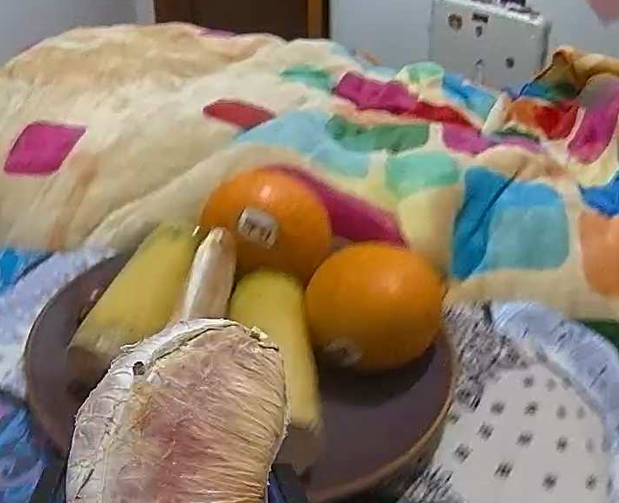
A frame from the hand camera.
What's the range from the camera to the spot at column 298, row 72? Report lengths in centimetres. 84.1 cm
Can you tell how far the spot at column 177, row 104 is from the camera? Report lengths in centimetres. 61.0 cm
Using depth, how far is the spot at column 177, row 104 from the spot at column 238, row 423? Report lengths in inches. 22.2 in
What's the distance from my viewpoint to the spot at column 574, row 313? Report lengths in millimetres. 429 mm
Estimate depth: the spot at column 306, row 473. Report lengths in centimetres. 17.8 cm
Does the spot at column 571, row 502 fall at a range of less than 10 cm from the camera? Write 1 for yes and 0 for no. 0
